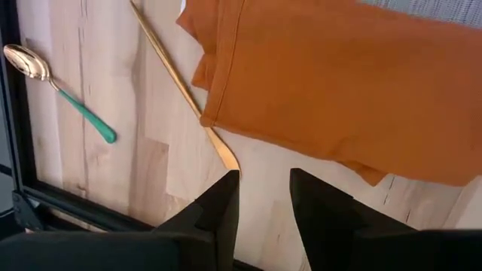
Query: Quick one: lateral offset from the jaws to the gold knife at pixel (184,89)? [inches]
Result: Left 2.8in.
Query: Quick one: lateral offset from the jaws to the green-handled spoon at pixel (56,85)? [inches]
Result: Left 10.0in.
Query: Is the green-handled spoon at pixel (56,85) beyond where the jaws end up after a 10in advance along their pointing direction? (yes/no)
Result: No.
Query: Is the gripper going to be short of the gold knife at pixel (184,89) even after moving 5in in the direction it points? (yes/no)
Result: Yes.
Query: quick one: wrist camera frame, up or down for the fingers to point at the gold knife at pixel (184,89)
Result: Up.
